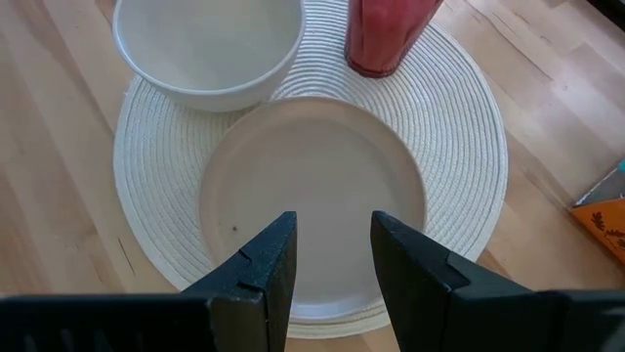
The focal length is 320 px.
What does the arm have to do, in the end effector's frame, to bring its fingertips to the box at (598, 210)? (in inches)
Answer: right 8.8 inches, down 2.4 inches, forward 5.3 inches
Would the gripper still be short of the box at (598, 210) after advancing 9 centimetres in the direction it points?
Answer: yep
